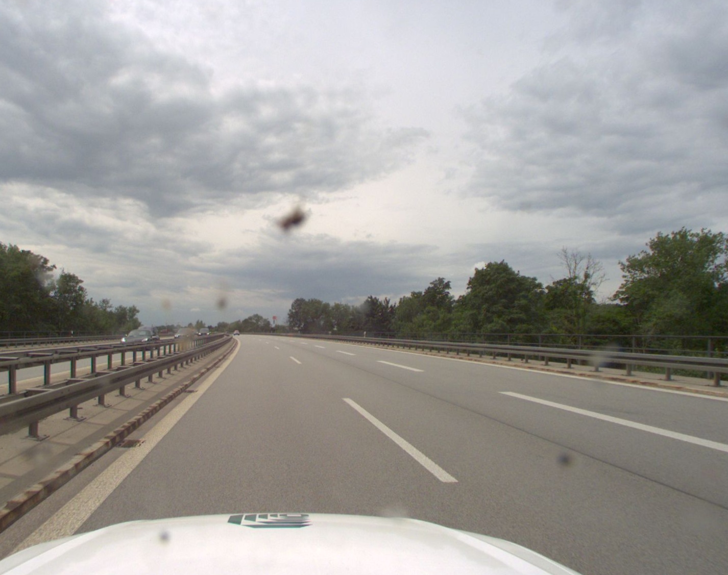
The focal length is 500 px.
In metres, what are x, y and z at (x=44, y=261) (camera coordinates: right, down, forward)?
(-46.16, -3.88, 64.17)

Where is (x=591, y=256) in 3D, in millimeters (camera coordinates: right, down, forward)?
(19909, -2561, 50945)

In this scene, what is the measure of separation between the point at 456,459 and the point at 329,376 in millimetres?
9907

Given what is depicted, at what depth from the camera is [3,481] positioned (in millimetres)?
3759

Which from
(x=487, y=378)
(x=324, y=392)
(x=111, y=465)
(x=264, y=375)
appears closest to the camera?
(x=111, y=465)

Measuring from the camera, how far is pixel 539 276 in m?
55.3

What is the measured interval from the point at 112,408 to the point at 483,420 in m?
6.08

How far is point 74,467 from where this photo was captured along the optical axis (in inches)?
184

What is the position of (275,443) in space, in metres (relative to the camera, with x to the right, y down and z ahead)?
(-1.17, 1.99, 6.19)

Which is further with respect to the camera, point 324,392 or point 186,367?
point 186,367

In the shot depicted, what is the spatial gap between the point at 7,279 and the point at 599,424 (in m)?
63.9

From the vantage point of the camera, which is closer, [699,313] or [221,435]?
[221,435]

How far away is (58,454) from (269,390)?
7.12 metres

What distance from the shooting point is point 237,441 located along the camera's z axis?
6350mm

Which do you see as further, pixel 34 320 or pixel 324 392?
pixel 34 320

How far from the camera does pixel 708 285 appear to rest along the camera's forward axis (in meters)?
75.2

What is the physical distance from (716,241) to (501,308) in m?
29.4

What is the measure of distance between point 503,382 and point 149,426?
9.47 m

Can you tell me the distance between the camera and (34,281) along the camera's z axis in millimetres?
55139

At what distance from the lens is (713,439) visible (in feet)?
23.4

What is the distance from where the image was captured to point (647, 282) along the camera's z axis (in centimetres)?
7069

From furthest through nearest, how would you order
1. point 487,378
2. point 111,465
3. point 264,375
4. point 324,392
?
point 264,375
point 487,378
point 324,392
point 111,465

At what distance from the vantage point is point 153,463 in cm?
500
